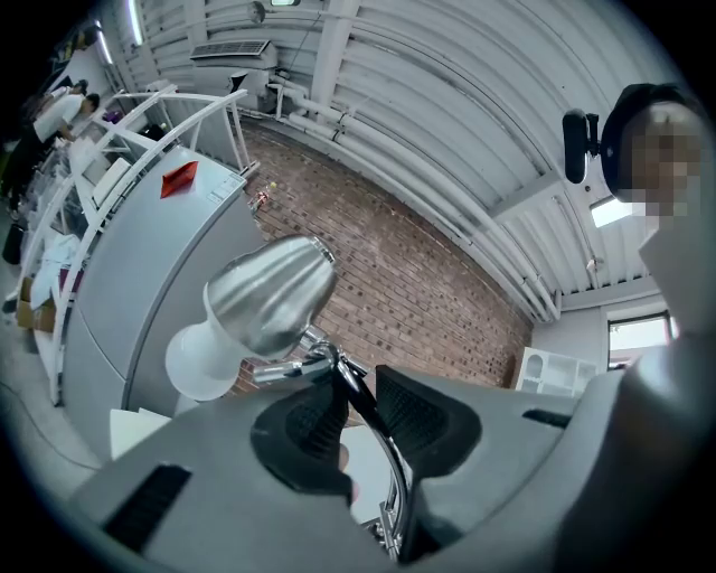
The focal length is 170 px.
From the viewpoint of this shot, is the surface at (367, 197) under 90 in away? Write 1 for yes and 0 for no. 1
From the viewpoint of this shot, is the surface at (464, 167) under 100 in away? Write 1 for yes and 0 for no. 1
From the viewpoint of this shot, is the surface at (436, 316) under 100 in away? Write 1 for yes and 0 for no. 1
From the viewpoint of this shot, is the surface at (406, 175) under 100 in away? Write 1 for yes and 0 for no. 1
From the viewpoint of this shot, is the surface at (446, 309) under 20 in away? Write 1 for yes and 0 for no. 0
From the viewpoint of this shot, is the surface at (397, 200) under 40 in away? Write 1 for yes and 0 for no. 0
